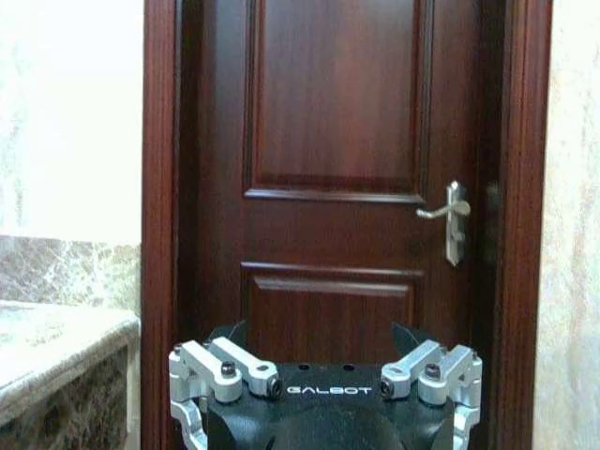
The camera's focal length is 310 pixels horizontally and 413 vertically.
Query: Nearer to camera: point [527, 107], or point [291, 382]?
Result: point [291, 382]
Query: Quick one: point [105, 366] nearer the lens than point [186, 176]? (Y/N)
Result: Y
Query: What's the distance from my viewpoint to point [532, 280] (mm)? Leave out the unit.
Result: 590
